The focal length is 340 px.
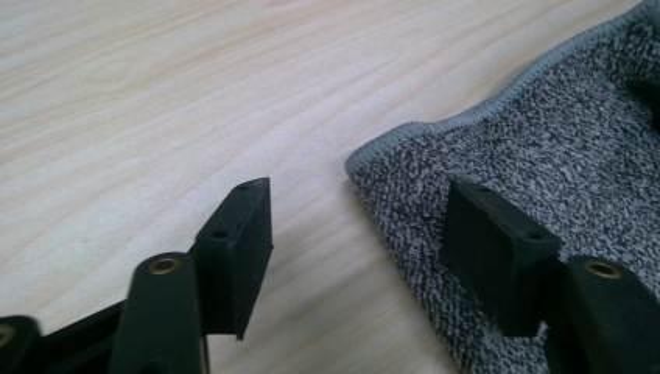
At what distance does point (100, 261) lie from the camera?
0.11 metres

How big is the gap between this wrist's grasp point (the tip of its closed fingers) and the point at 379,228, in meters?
0.01

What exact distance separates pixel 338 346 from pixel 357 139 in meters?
0.08

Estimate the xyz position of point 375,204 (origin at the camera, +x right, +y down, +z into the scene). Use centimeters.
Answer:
(1.5, 0.6, 11.4)

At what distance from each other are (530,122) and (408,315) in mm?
81

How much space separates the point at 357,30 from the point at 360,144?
0.194 ft

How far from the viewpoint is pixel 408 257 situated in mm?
96

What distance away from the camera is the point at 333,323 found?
0.11 m

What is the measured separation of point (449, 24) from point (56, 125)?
0.17 metres

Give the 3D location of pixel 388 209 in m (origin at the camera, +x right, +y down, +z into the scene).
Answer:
(0.019, 0.007, 0.112)

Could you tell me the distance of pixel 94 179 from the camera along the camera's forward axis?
12.4 centimetres

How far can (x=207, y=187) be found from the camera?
125mm

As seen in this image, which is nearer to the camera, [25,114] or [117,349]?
[117,349]

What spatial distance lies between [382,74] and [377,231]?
7.0 cm

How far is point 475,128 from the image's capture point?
0.11 metres

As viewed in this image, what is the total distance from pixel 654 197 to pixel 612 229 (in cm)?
1.9

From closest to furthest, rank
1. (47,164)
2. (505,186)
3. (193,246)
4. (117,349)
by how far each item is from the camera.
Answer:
(117,349) < (193,246) < (505,186) < (47,164)

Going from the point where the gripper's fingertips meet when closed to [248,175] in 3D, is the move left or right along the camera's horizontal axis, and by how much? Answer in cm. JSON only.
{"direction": "left", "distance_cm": 4.0}

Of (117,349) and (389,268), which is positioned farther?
(389,268)

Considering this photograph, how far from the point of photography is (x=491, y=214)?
0.07 metres

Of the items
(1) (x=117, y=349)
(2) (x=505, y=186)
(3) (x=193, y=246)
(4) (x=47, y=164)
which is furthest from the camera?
(4) (x=47, y=164)

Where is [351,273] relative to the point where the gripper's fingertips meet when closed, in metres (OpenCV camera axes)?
(-0.002, 0.022, 0.003)

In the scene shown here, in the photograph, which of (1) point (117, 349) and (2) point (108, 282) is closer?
(1) point (117, 349)

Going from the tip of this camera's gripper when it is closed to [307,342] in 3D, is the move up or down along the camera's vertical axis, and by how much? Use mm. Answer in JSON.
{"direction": "down", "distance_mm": 42}

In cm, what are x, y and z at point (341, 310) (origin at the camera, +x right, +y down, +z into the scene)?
(0.4, 4.1, 11.2)

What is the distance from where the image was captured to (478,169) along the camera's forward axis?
103mm

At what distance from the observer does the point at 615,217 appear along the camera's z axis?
103 millimetres
